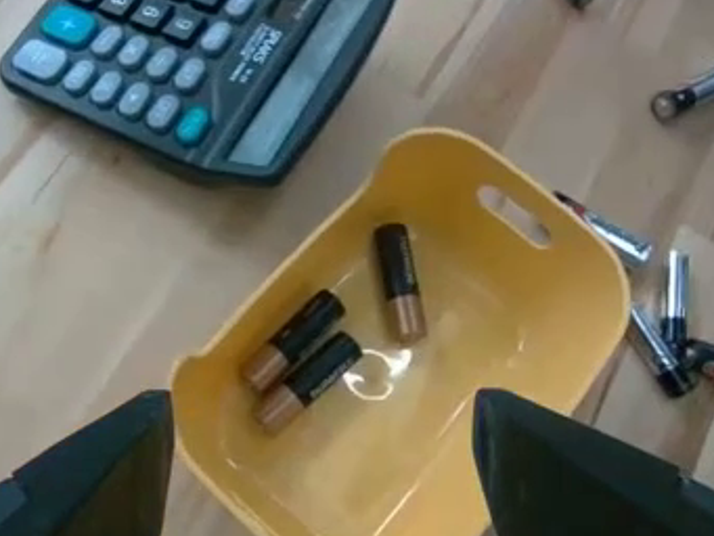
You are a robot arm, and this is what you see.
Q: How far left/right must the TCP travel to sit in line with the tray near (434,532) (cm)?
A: Close to 4.6 centimeters right.
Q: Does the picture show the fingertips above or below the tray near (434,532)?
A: The fingertips appear above the tray near (434,532) in the picture.
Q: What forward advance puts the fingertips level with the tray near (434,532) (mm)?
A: 96 millimeters more.
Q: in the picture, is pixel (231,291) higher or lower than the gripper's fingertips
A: In the picture, pixel (231,291) appears higher than the gripper's fingertips.
